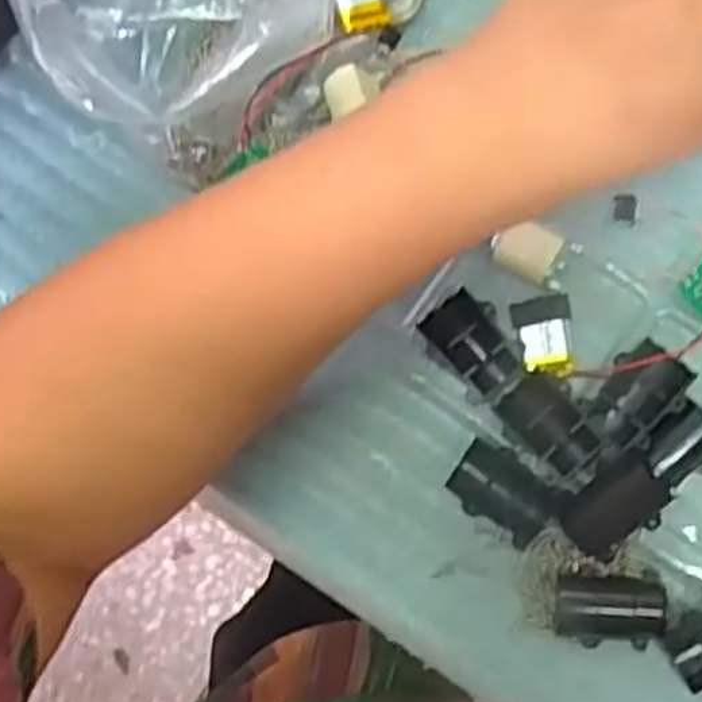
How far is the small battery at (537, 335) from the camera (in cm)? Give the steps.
Endpoints: (552, 292), (552, 377)
Physical size ≈ 3.1 cm
Apparent size = 377 - 292 = 85 px
Focal length ≈ 980 px
Depth = focal length × physical size / apparent size = 980 × 3.1 / 85 = 35.7 cm
